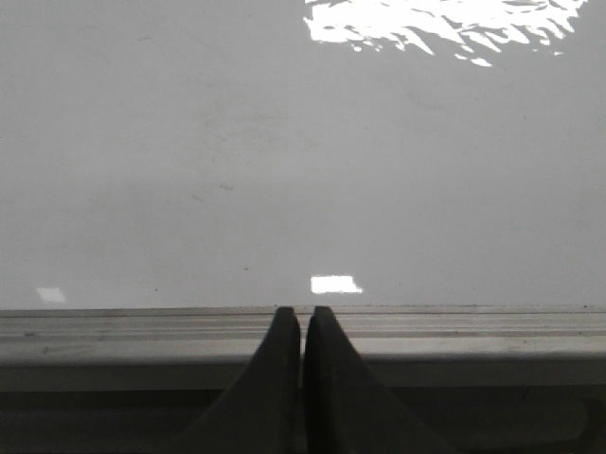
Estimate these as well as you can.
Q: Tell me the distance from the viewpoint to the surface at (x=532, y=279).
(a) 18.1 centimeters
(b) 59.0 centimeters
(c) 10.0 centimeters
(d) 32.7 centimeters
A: (a)
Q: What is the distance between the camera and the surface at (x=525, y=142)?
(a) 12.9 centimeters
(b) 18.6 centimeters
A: (b)
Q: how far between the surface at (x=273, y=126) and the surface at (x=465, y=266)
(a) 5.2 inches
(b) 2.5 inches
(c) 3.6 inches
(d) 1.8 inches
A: (c)
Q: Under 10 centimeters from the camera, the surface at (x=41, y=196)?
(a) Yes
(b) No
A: (b)
